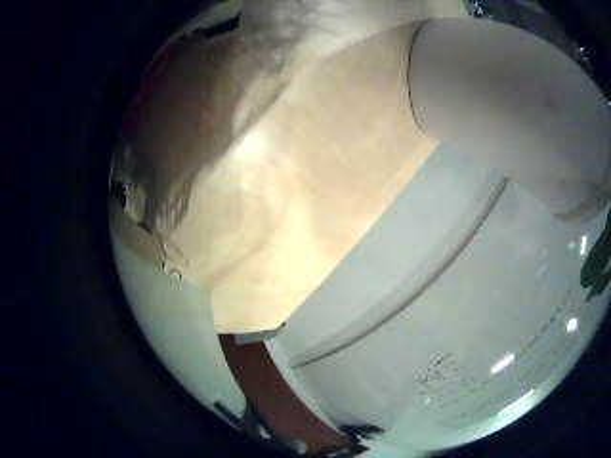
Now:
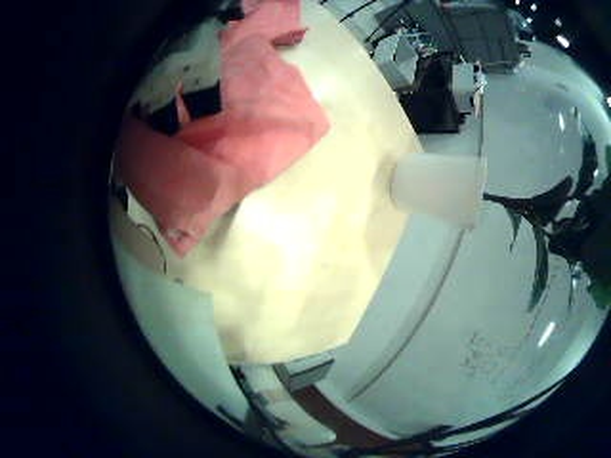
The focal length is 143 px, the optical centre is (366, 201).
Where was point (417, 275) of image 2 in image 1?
[403, 259]
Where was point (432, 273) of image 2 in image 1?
[423, 263]
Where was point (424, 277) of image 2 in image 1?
[412, 265]
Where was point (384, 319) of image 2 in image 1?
[348, 298]
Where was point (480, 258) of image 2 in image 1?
[489, 265]
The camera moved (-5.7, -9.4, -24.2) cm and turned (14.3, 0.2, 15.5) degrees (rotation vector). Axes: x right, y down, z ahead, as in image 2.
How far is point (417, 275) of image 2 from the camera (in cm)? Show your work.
Match in image 1: (403, 259)
Lens distortion: too large to triangulate
Estimated depth ≈ 78.2 cm
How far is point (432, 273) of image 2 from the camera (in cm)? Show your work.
Match in image 1: (423, 263)
Lens distortion: too large to triangulate
Estimated depth ≈ 73.7 cm
